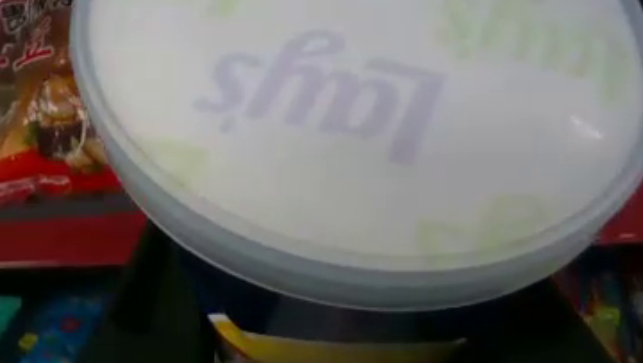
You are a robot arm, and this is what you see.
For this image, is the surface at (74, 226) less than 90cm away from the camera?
yes
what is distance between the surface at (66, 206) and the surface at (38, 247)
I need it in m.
Close to 0.044m.
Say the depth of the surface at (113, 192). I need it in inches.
17.5in or so.
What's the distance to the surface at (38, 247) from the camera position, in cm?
About 45.3cm from the camera.
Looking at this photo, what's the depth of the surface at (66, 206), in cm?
Its depth is about 44.7cm.
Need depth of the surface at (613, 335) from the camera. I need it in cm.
The camera is 68.2cm from the surface at (613, 335).
